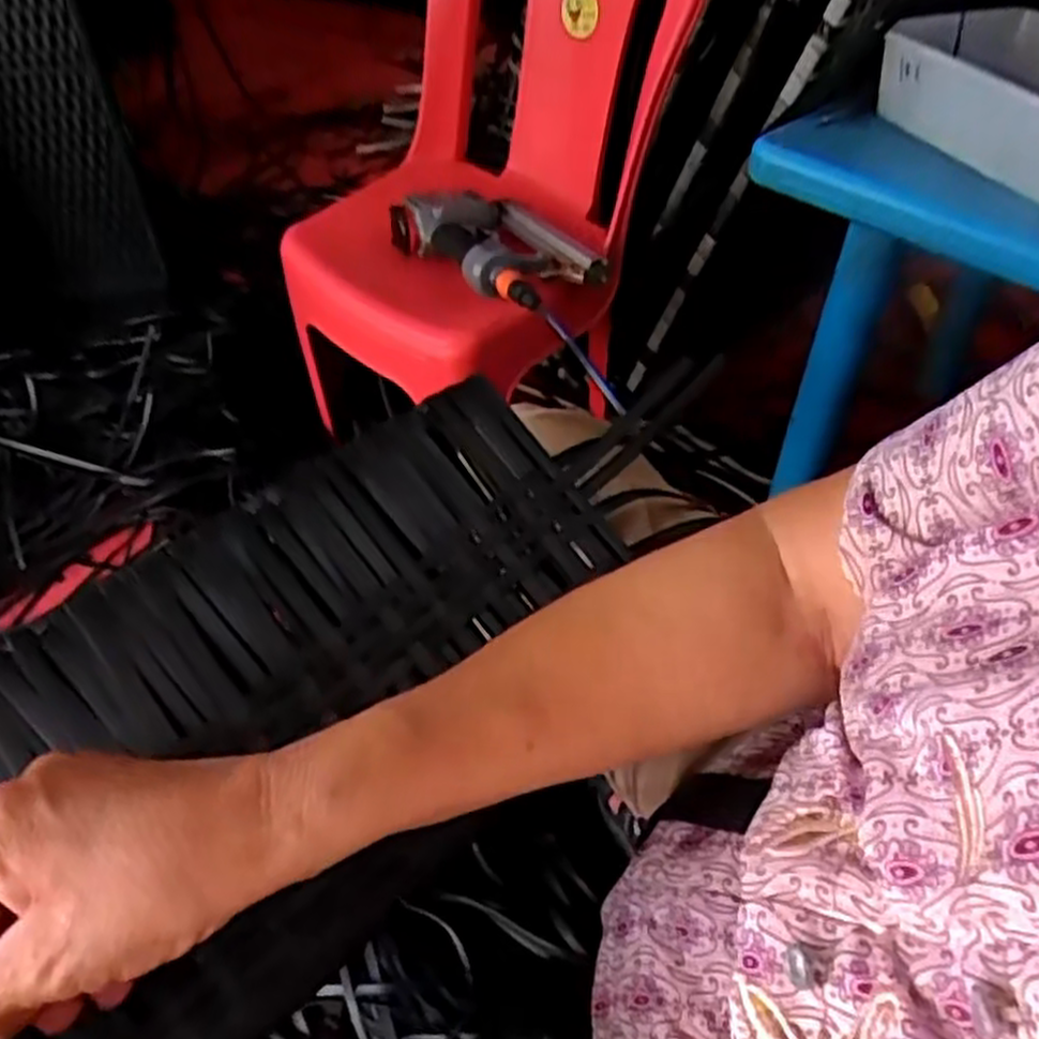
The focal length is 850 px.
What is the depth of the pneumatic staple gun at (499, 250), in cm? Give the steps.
Endpoints: (423, 194), (597, 284)
True size ≈ 20.9 cm
Size in the image = √((597 − 423)² + (284 − 194)²) = 196 px
Depth = focal length × true size / size in the image = 850 × 20.9 / 196 = 90.6 cm
